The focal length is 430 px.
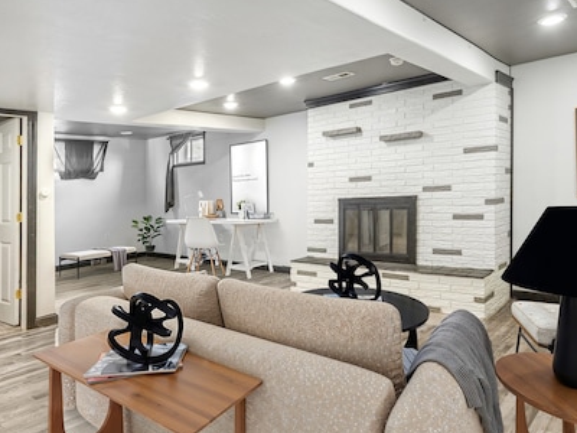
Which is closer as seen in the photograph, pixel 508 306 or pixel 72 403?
pixel 72 403

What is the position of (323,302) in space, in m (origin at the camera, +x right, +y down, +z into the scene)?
(0.13, 0.31, 1.56)

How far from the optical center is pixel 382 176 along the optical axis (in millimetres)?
4964

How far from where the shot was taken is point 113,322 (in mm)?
2054

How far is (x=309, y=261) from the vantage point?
538cm

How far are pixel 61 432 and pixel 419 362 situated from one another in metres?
1.43

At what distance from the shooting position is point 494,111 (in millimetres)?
4130

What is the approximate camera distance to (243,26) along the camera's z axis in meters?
2.41

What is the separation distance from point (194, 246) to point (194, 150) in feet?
7.34

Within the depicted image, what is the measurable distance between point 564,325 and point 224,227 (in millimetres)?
6387

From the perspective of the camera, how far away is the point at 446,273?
4214 millimetres

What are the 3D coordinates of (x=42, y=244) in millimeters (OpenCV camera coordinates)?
(-2424, 278, 4306)

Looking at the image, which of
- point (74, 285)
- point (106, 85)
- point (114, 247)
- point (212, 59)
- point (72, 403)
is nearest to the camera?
point (72, 403)

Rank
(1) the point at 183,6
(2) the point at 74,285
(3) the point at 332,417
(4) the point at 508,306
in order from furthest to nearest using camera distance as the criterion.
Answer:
(2) the point at 74,285 → (4) the point at 508,306 → (1) the point at 183,6 → (3) the point at 332,417

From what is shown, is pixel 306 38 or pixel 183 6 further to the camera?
pixel 306 38

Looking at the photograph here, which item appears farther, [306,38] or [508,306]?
[508,306]

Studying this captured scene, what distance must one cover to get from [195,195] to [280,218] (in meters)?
2.12

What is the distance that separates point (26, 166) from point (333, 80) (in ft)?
10.5

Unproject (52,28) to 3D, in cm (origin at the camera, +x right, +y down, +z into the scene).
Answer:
(-125, -100, 233)

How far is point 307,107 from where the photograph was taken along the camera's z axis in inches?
222

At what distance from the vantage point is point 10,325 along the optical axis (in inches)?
167

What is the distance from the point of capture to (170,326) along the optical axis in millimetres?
1831

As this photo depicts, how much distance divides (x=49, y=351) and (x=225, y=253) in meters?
5.98
